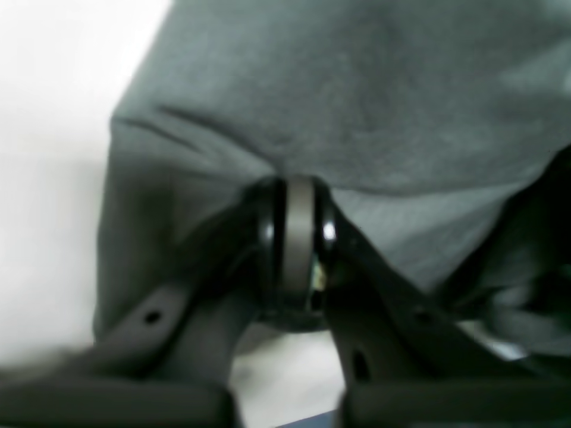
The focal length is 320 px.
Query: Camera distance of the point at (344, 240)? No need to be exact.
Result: Roughly 9 cm.
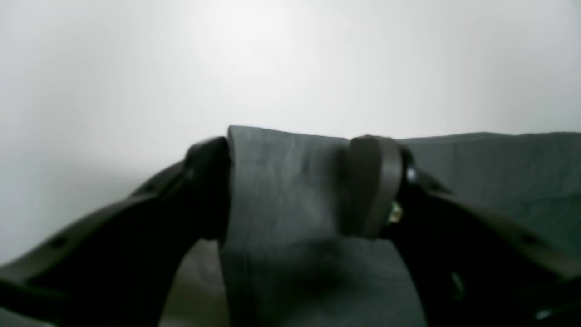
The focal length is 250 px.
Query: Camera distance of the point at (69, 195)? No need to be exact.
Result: Roughly 12 cm.
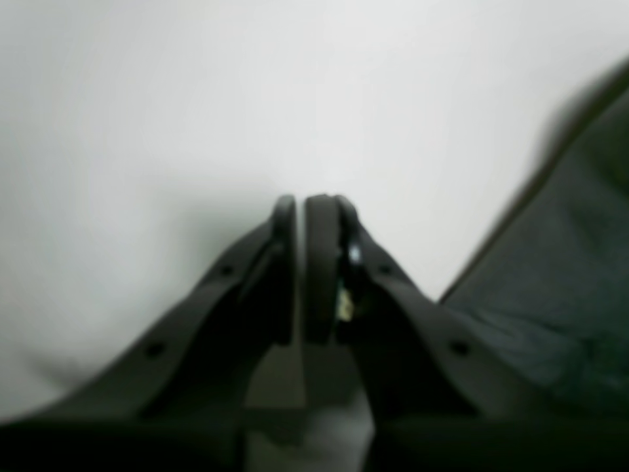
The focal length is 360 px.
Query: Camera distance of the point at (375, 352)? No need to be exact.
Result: Roughly 9 cm.
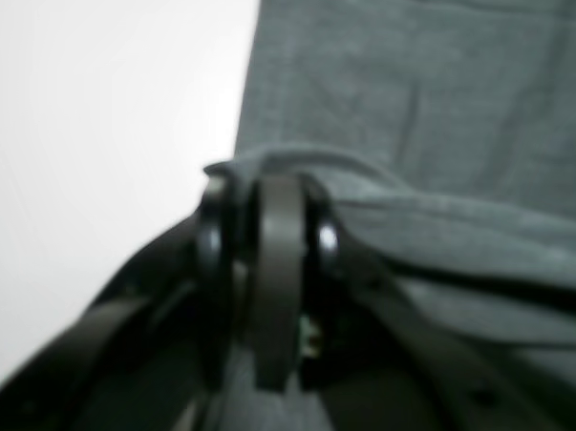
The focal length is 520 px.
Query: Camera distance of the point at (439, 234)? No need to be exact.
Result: Roughly 20 cm.
